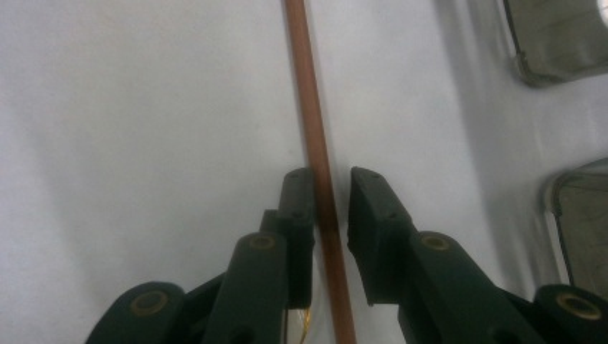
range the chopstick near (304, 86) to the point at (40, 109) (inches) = 3.6
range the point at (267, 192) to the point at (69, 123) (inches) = 2.8
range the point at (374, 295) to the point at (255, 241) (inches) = 1.3
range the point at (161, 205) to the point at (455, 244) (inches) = 3.7
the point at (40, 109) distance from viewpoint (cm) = 10.6
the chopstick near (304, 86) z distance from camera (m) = 0.109
